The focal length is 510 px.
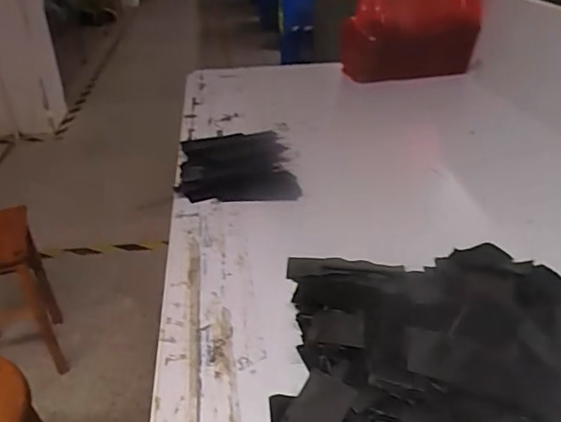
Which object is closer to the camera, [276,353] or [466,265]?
[276,353]

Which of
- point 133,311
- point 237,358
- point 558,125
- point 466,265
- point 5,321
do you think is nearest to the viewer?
point 237,358

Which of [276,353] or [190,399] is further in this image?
[276,353]

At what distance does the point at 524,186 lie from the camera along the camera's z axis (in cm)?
113.1

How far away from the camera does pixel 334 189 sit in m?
1.32

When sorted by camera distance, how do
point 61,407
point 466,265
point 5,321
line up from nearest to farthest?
point 466,265 → point 61,407 → point 5,321

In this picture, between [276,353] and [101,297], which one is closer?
[276,353]

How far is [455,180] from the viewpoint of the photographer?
1.10m

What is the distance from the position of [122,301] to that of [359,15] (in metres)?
1.42

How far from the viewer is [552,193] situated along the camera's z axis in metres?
1.11

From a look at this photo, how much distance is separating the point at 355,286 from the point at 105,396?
115.1cm

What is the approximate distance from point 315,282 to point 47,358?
126.1 centimetres

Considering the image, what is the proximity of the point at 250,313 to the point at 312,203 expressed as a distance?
2.214 feet

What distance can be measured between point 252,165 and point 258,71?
822mm

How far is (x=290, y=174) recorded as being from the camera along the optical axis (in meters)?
1.06

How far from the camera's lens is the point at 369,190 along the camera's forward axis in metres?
1.18

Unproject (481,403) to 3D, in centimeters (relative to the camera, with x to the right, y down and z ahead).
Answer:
(19.0, 18.2, 48.7)

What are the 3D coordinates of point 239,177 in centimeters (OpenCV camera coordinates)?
(-8.1, -6.5, 101.2)

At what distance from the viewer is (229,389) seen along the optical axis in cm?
57.5

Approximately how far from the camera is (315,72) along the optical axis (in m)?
1.85

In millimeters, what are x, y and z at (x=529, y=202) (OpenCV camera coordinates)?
(534, -17, 1132)

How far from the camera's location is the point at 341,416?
0.49 meters

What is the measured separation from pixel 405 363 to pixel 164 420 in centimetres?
25.9
